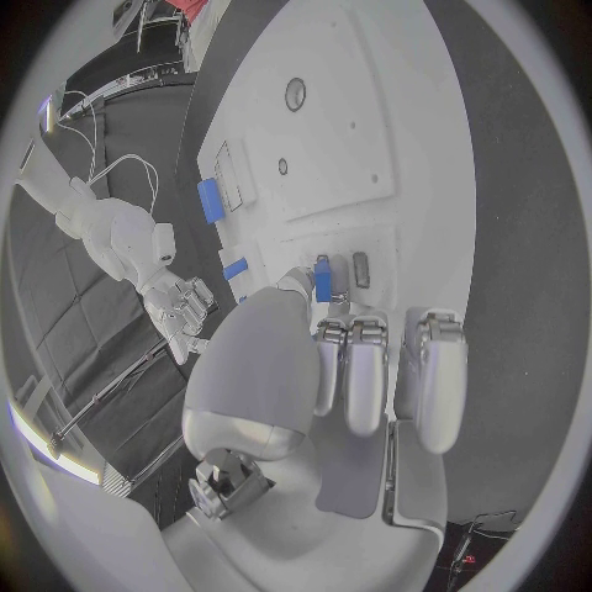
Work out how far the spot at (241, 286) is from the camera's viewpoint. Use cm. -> I'd say 33.9 centimeters.
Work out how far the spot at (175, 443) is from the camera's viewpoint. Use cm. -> I'd say 82.9 centimeters.
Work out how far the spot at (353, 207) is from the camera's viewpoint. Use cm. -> I'd say 11.5 centimeters.
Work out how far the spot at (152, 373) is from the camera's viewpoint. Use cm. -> I'd say 73.7 centimeters.
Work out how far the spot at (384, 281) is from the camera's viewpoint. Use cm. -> I'd say 11.3 centimeters.
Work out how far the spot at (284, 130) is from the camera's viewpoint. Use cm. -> I'd say 11.8 centimeters.
